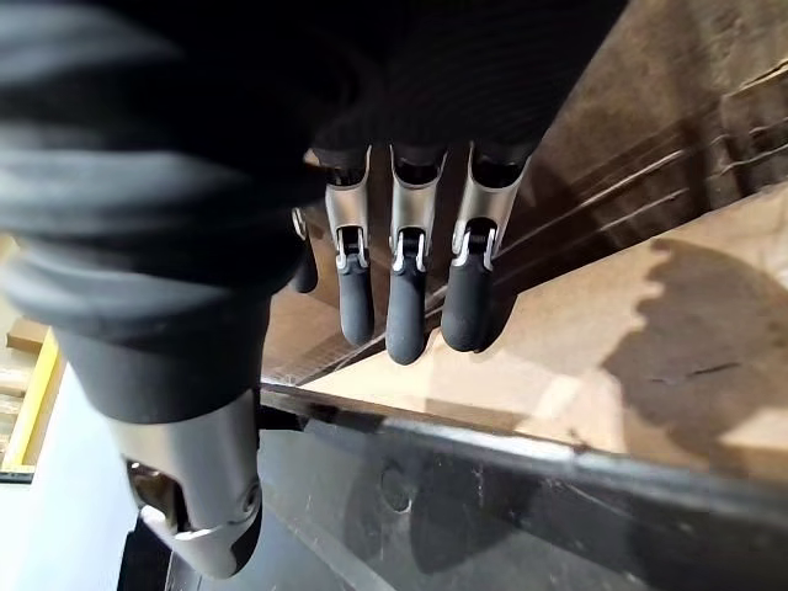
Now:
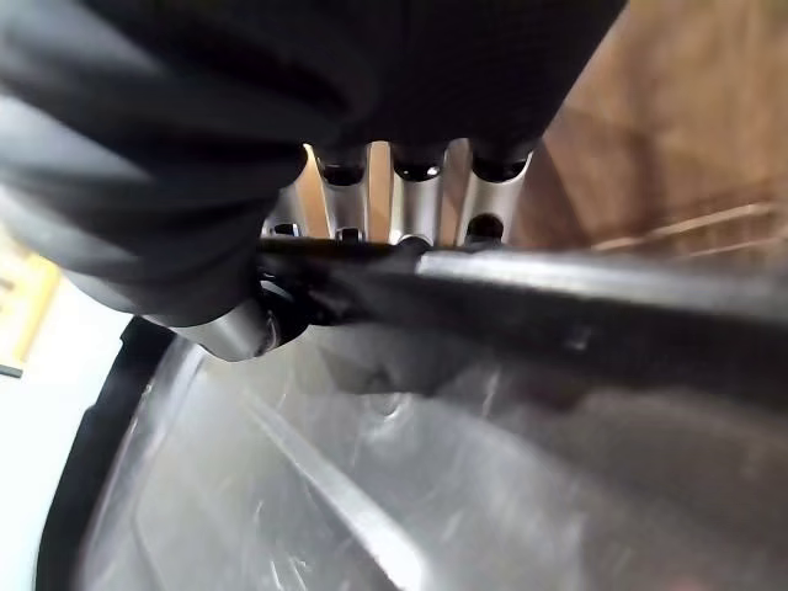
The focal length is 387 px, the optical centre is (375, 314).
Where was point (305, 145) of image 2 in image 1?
on the gripper
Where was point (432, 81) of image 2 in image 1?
on the gripper
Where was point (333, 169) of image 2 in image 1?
on the gripper
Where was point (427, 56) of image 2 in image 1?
on the gripper
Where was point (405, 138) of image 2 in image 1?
on the gripper
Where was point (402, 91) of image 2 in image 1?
on the gripper
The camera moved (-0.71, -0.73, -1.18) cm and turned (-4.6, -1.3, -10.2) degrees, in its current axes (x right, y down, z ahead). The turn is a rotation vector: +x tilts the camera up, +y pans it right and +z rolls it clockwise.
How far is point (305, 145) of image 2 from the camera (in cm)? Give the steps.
Same point in image 1: it moves with the camera, so can't triangulate
Estimated depth ≈ 6.3 cm
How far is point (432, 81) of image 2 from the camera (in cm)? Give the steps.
Same point in image 1: it moves with the camera, so can't triangulate
Estimated depth ≈ 6.3 cm
